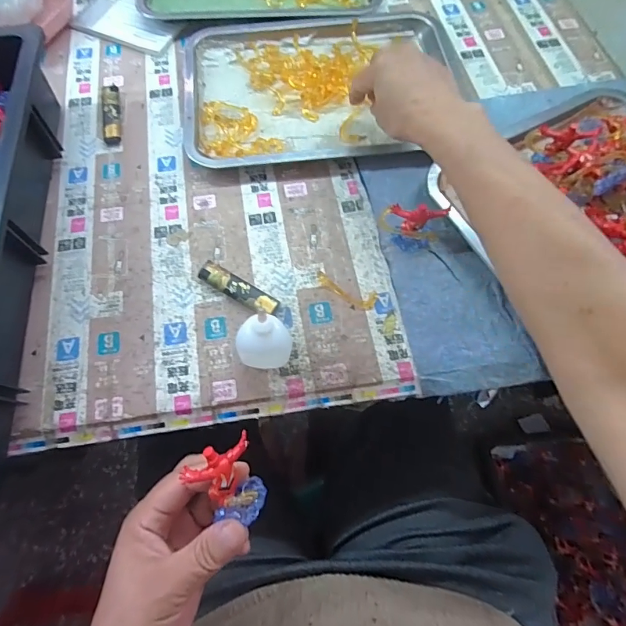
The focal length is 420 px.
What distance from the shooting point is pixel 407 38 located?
1.619ft

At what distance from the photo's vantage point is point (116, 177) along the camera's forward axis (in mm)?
410

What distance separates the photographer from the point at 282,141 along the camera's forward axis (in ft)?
1.434

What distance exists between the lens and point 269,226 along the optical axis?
16.11 inches

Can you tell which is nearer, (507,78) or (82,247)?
(82,247)

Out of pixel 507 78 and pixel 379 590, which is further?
pixel 507 78

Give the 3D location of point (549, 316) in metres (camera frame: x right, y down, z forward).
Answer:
(0.143, -0.001, 0.279)

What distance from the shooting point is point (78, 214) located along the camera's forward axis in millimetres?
393

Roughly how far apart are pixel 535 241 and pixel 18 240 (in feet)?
1.240

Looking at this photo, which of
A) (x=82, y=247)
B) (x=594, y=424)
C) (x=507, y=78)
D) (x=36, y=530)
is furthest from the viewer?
(x=36, y=530)

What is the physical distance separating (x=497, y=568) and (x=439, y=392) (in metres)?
0.202

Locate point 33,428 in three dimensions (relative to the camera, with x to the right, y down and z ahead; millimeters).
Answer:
(-231, 93, 335)

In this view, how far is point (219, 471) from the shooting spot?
0.275 m

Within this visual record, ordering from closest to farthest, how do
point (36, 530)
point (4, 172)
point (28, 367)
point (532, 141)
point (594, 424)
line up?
point (594, 424), point (4, 172), point (28, 367), point (532, 141), point (36, 530)

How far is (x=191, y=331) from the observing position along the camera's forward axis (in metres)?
0.371

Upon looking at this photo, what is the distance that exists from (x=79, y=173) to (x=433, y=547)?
51.7 cm

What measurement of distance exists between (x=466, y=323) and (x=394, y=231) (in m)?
0.106

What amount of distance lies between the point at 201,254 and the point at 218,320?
7.0 centimetres

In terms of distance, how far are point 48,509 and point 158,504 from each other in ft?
2.918

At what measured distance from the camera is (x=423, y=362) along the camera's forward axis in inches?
14.98

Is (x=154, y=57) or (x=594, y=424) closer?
(x=594, y=424)

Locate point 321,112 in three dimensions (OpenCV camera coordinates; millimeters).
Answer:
(8, -229, 452)

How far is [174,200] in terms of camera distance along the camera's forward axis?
0.408 meters
